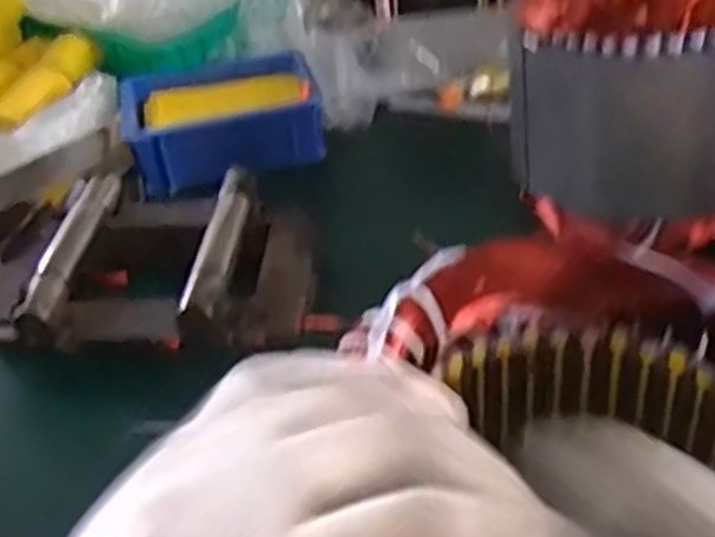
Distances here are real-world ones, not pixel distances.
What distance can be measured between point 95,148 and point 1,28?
0.21 meters

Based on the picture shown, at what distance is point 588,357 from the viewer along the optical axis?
0.929ft

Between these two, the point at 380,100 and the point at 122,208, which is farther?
the point at 380,100

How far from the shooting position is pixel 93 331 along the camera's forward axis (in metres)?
0.49

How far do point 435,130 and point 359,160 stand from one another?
0.230ft

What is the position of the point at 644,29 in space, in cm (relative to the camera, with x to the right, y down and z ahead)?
(15.3, -12.7, 46.1)

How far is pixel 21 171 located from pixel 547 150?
362mm

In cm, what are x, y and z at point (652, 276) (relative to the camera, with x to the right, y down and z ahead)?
(8.9, 0.2, 26.4)

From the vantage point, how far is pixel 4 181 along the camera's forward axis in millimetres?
611

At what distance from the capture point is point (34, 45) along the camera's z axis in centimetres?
75.4

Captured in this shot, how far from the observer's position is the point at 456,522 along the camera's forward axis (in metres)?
0.16

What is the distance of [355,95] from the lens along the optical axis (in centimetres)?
69.8

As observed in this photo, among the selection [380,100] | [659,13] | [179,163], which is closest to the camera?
[659,13]

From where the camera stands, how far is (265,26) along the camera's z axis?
72.5cm

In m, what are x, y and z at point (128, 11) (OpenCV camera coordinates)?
(-0.175, -0.196, 0.654)

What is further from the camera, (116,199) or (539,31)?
(116,199)

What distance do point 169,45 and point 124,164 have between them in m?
0.12

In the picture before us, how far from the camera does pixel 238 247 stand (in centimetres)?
52.2

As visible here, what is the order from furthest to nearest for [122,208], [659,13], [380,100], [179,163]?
[380,100] > [179,163] > [122,208] > [659,13]

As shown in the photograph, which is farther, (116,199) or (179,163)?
(179,163)

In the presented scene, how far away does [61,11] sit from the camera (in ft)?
2.36

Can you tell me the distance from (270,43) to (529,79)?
0.29 m

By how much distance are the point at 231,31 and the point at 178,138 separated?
145mm
